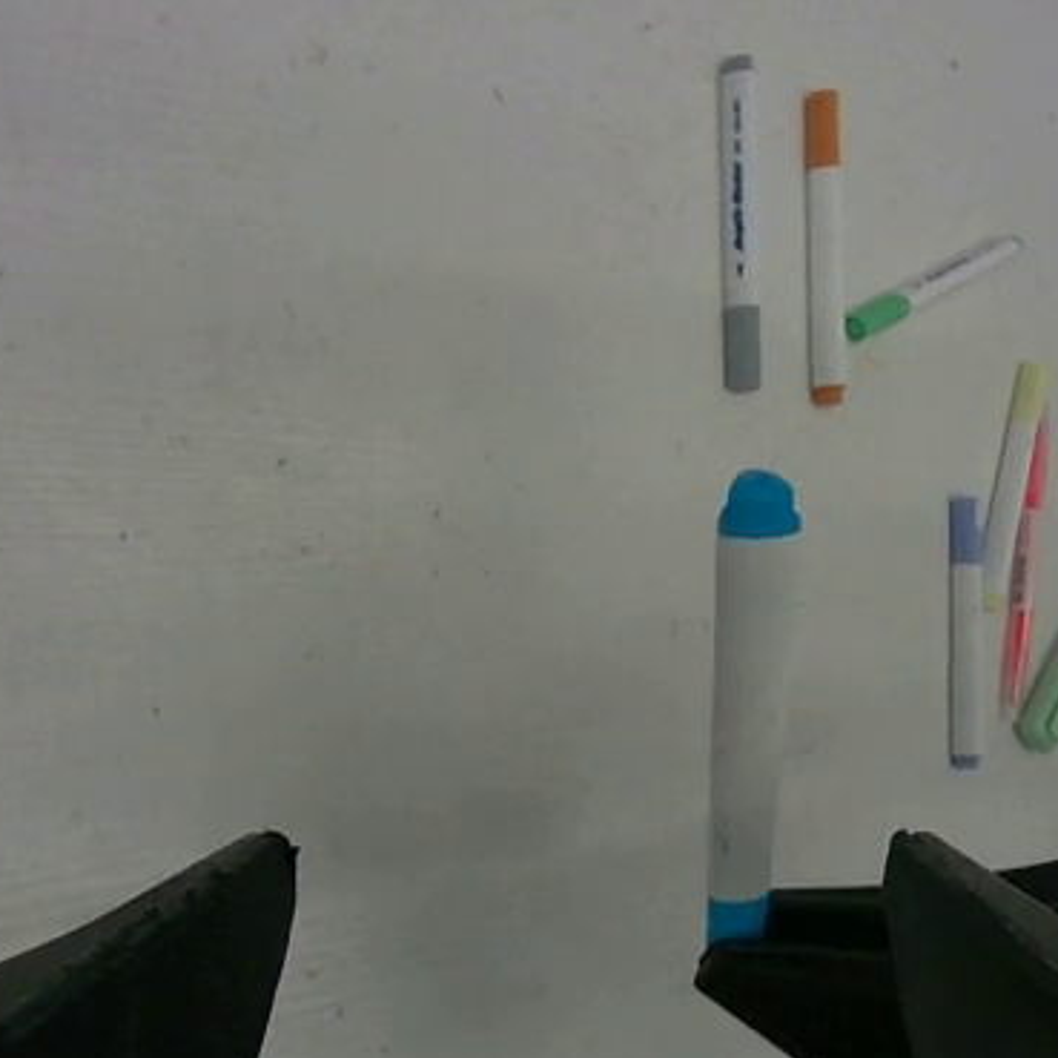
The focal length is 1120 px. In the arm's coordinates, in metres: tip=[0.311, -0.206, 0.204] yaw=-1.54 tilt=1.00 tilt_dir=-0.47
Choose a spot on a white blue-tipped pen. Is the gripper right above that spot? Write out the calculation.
White blue-tipped pen: pixel (755, 546)
Going straight down, the gripper lands at: (194, 751)
Offset right in the picture ≈ 0.035 m
Offset up in the picture ≈ 0.044 m
Picture right, in the arm's axes = (cos(yaw), sin(yaw)) = (cos(-1.54), sin(-1.54)) = (0.031, -1.000)
Picture up, in the arm's axes = (-sin(yaw), cos(yaw)) = (1.000, 0.031)
Move = offset right · picture right + offset up · picture up = 0.035 · (0.031, -1.000) + 0.044 · (1.000, 0.031) = (0.045, -0.034) m
Goal = tip + move = (0.311, -0.206) + (0.045, -0.034) = (0.356, -0.240) m
Length of the move = √(0.045² + (-0.034)²) = 0.056 m
Lined up (within 0.02 m)? 0.056 ≥ 0.02, so no
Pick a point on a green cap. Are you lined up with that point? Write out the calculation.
Green cap: pixel (884, 311)
Going straight down, the gripper lands at: (194, 751)
Offset right in the picture ≈ 0.271 m
Offset up in the picture ≈ 0.172 m
Picture right, in the arm's axes = (cos(yaw), sin(yaw)) = (cos(-1.54), sin(-1.54)) = (0.031, -1.000)
Picture up, in the arm's axes = (-sin(yaw), cos(yaw)) = (1.000, 0.031)
Move = offset right · picture right + offset up · picture up = 0.271 · (0.031, -1.000) + 0.172 · (1.000, 0.031) = (0.180, -0.266) m
Goal = tip + move = (0.311, -0.206) + (0.180, -0.266) = (0.491, -0.472) m
Length of the move = √(0.180² + (-0.266)²) = 0.321 m
Lined up (within 0.02 m)? 0.321 ≥ 0.02, so no
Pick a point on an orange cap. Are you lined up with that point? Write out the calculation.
Orange cap: pixel (821, 104)
Going straight down, the gripper lands at: (194, 751)
Offset right in the picture ≈ 0.234 m
Offset up in the picture ≈ 0.246 m
Picture right, in the arm's axes = (cos(yaw), sin(yaw)) = (cos(-1.54), sin(-1.54)) = (0.031, -1.000)
Picture up, in the arm's axes = (-sin(yaw), cos(yaw)) = (1.000, 0.031)
Move = offset right · picture right + offset up · picture up = 0.234 · (0.031, -1.000) + 0.246 · (1.000, 0.031) = (0.253, -0.226) m
Goal = tip + move = (0.311, -0.206) + (0.253, -0.226) = (0.564, -0.432) m
Length of the move = √(0.253² + (-0.226)²) = 0.339 m
Lined up (within 0.02 m)? 0.339 ≥ 0.02, so no
